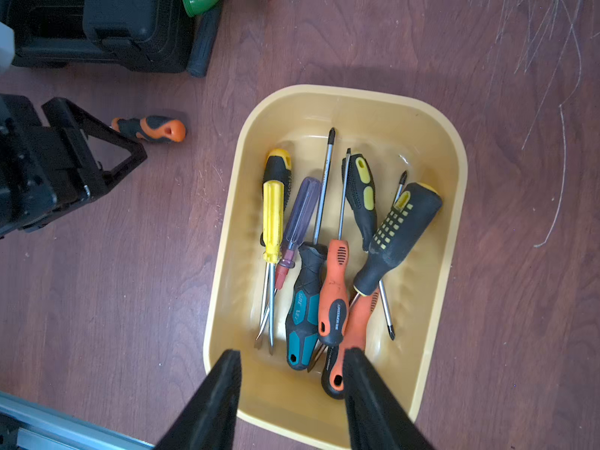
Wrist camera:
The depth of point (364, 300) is 22.3 centimetres.
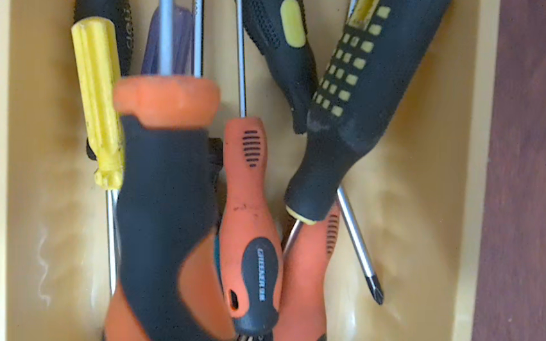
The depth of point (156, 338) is 7.1 centimetres.
